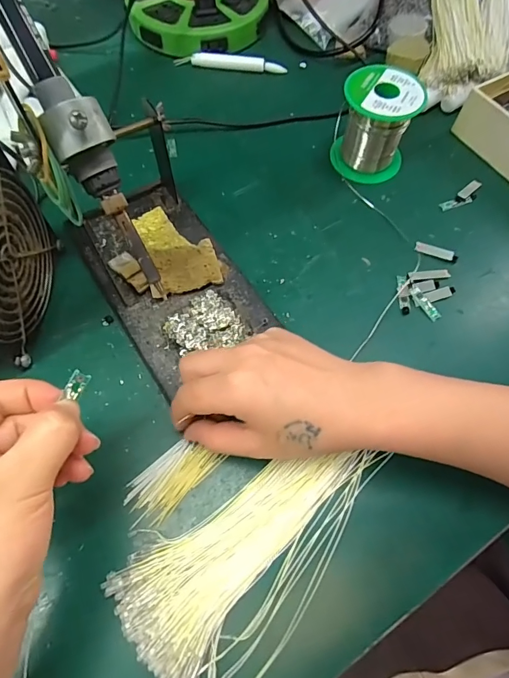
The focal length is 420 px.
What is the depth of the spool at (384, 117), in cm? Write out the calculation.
Edges: (396, 67), (349, 180)
Real span ~ 11.3 cm
Span in pixels = sqrt((396 - 349)**2 + (180 - 67)**2) = 122 px
Depth = focal length * real span / span in pixels = 420 * 11.3 / 122 = 38.9 cm
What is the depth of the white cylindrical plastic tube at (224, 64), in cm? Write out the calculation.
Edges: (176, 59), (286, 68)
Real span ~ 12.3 cm
Span in pixels = sqrt((286 - 176)**2 + (68 - 59)**2) = 110 px
Depth = focal length * real span / span in pixels = 420 * 12.3 / 110 = 47.0 cm
